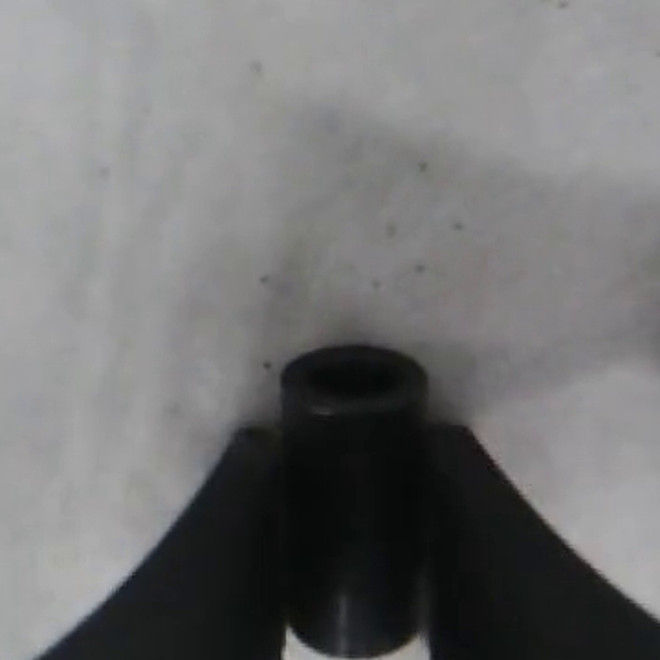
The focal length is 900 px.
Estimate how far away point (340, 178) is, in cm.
11.4
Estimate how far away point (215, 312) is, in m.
0.118
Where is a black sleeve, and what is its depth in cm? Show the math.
Pixel: (354, 538)
Edge pixels: (347, 657), (355, 345)
Apparent span = √((355 - 347)² + (657 - 345)²) = 312 px
Physical span ≈ 3.7 cm
Depth = focal length · physical span / apparent span = 900 · 3.7 / 312 = 10.7 cm
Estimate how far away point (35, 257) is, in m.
0.114
